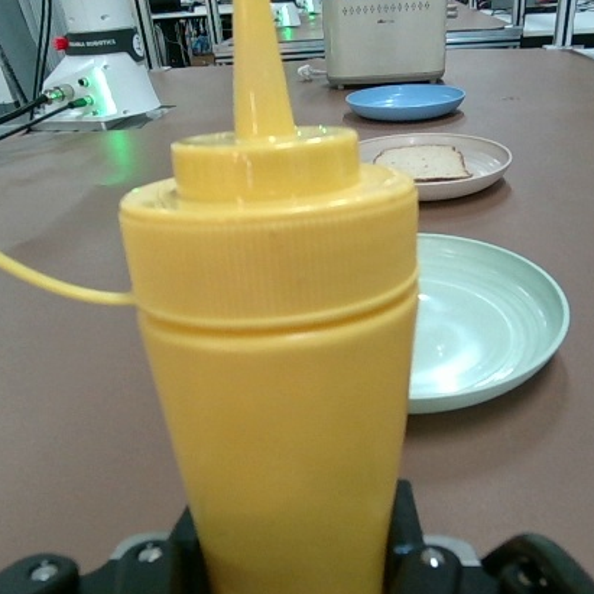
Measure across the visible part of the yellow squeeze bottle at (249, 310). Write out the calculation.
Actual span ~ 4.6 cm
Opposite edges: (139, 310), (415, 310)
Span in the image = 415 - 139 = 276 px
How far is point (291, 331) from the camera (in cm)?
8.4
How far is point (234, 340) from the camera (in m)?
0.085
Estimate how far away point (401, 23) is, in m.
1.093
